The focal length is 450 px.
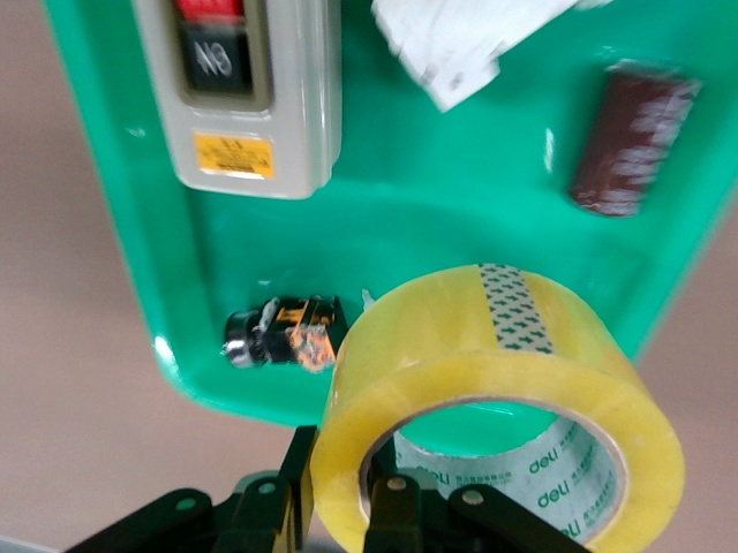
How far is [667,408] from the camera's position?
265 millimetres

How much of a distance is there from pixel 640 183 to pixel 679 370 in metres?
0.140

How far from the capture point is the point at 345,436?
12.5 cm

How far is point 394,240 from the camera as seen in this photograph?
0.231 m

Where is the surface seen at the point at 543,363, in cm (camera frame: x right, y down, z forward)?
(4.2, 2.0, 10.8)

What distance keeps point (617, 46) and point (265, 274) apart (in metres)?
0.200

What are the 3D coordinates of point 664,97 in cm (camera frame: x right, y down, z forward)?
(9.7, -6.1, 14.7)

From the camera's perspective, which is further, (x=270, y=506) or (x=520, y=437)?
(x=520, y=437)

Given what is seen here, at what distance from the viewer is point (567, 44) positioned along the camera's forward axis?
165 mm

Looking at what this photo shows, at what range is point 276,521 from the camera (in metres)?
0.100

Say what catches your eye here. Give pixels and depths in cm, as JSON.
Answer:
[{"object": "switch box", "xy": [247, 98], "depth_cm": 15.0}]

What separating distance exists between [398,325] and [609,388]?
5.8cm

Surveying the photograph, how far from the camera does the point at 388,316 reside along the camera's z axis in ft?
0.467

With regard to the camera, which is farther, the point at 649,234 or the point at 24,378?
the point at 24,378

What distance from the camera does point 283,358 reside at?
25.6cm

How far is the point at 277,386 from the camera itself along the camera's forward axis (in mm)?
299

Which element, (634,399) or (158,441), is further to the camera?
(158,441)
